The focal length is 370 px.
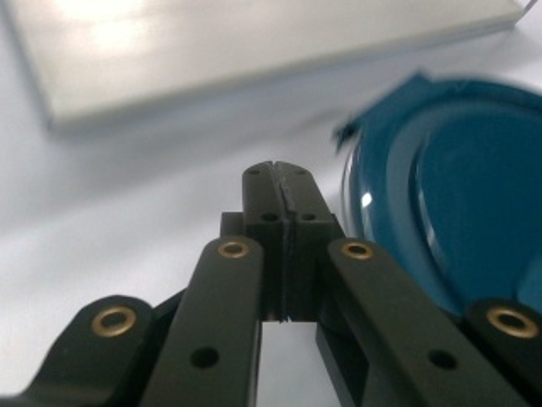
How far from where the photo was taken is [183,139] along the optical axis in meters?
0.19

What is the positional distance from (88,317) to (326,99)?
8.06 inches

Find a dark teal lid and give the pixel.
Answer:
(483,195)

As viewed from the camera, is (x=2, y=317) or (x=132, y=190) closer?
(x=2, y=317)

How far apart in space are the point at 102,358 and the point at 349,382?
0.04 meters

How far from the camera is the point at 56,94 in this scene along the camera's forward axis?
169mm

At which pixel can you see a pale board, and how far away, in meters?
(229, 51), 0.215 meters

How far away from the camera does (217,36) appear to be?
0.22 meters

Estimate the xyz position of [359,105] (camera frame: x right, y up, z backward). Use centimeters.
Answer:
(5.6, 6.2, -23.8)

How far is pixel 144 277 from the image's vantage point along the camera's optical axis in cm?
14.8

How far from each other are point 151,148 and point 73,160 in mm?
37

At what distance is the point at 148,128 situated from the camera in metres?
0.19

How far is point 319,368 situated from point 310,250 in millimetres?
83

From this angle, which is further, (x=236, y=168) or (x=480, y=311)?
(x=236, y=168)

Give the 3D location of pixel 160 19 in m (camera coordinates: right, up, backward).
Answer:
(-0.066, 0.109, -0.214)

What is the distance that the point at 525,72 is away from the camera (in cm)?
31.2

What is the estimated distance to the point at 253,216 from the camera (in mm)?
89

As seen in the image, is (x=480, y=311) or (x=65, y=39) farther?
(x=65, y=39)

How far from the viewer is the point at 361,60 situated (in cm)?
26.5
